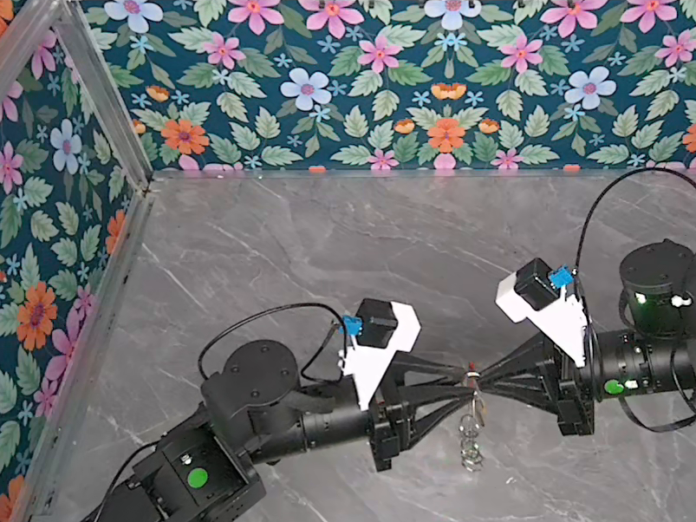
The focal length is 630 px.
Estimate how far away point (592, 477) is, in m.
0.88
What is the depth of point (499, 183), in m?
1.22
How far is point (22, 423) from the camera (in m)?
0.92
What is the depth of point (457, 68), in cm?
109.4
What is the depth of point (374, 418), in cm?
52.4
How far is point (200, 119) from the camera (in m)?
1.17
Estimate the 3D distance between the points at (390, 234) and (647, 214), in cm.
47.9
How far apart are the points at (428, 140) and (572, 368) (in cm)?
75.0
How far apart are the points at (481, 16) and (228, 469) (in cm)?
77.8
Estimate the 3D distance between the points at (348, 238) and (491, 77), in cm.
38.0
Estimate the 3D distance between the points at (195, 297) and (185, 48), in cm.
41.3
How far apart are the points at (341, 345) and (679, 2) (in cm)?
81.0
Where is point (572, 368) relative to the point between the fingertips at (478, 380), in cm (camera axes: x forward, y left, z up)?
-7.8, -6.9, 2.8
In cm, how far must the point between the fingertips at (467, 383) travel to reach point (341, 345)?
14.1
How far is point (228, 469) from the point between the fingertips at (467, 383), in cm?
22.2
